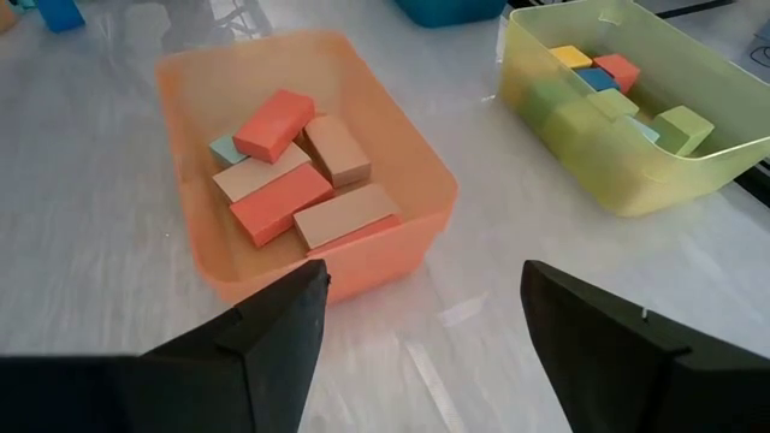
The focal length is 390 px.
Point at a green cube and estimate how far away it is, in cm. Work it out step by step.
Location: (682, 128)
Edges: (657, 116), (699, 144)
Size in pixels = √((699 − 657)² + (144 − 116)²) = 50 px
Actual size ≈ 3.8 cm
Distance = focal length × actual size ÷ size in pixels = 390 × 3.8 ÷ 50 = 29.6 cm
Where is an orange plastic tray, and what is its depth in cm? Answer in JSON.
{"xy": [218, 82], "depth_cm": 27.0}
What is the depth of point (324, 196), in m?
0.25
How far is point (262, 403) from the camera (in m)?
0.07
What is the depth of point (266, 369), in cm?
6.6
